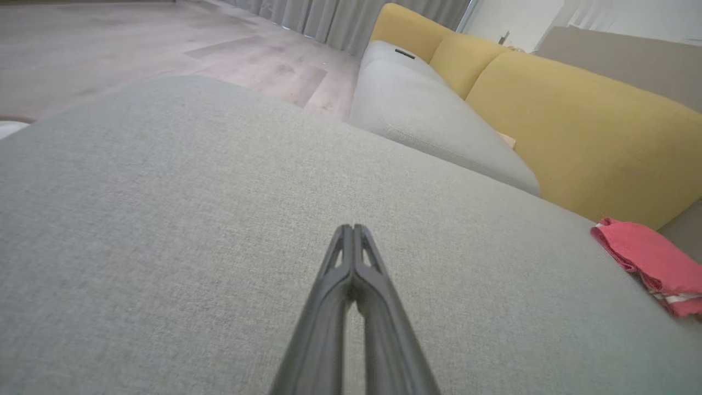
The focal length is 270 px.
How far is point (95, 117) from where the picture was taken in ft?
0.86

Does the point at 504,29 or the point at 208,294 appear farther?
the point at 504,29

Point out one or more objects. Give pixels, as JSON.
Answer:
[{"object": "garment", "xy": [655, 263]}]

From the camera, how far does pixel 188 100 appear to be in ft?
1.11

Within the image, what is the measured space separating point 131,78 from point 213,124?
3.675 ft

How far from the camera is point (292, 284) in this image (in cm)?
19.3

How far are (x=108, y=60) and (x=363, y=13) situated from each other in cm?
296.9

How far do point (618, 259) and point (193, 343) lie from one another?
0.60 m

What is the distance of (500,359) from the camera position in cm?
21.1

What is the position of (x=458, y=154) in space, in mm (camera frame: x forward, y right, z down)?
(706, 285, -144)

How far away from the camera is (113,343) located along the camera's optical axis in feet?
0.45

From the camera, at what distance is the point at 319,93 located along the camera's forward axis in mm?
1753

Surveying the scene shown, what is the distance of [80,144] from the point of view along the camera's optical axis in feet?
0.73

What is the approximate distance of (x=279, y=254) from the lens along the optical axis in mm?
206

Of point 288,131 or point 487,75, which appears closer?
point 288,131

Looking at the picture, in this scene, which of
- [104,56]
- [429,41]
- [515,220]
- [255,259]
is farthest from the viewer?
[429,41]

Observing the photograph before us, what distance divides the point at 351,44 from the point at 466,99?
7.803 feet

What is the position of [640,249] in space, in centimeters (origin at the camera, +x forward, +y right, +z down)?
(42.2, 48.4, 6.9)
